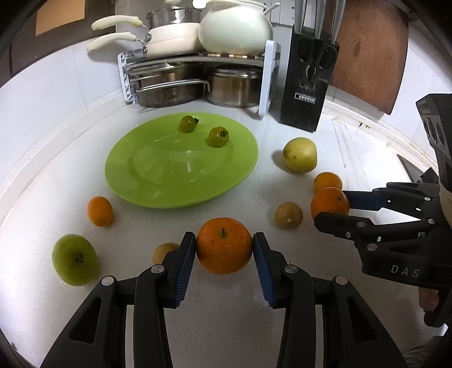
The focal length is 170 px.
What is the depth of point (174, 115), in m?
0.300
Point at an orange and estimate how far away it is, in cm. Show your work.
Pixel: (223, 240)
Edges: (224, 217), (224, 274)
Apparent size = 274 - 217 = 57 px
True size ≈ 3.8 cm
Distance = focal length · true size / apparent size = 170 · 3.8 / 57 = 11.3 cm
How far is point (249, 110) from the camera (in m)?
0.372
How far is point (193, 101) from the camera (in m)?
0.412
